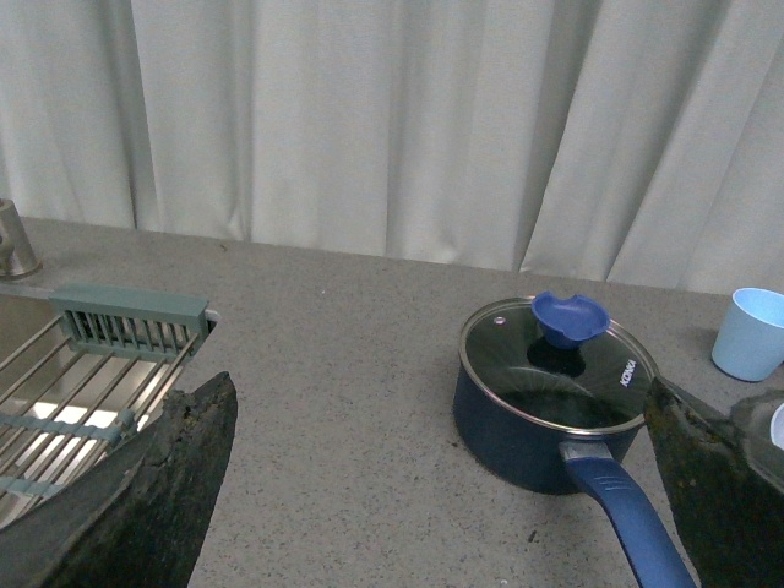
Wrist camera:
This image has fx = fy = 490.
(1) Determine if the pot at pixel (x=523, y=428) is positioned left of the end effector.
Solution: No
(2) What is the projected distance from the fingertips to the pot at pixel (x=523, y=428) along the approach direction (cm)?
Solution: Something like 18.9 centimeters.
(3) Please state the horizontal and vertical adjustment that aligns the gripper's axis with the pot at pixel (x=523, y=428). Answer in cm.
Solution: Move the gripper 8.8 centimeters to the right and 19.7 centimeters down.
